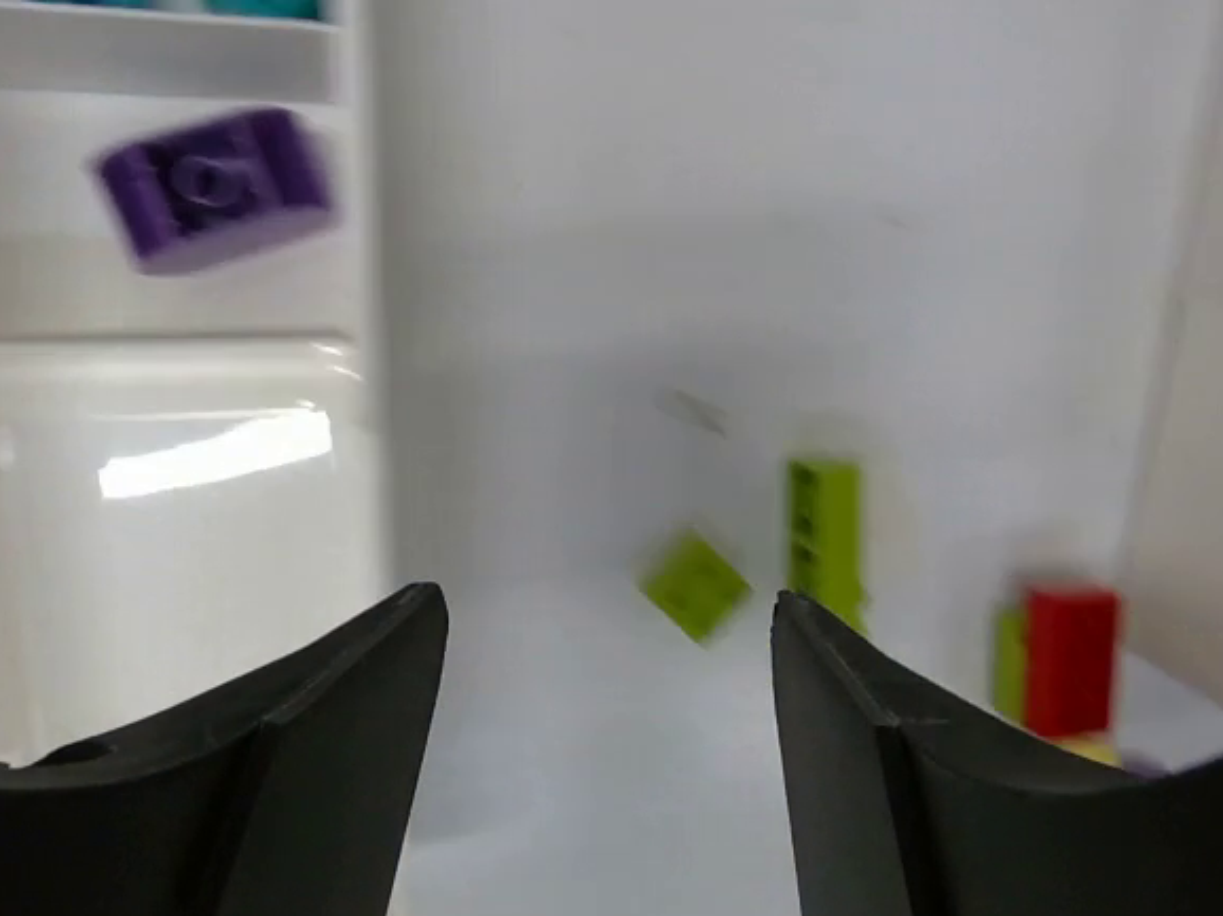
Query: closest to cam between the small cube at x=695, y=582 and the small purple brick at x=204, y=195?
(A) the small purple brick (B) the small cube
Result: A
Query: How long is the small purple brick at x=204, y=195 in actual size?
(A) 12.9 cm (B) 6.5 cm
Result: B
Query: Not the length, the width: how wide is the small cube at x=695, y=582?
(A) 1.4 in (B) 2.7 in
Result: A
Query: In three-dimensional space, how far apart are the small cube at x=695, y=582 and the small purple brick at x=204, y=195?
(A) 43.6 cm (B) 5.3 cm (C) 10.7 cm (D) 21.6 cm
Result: D
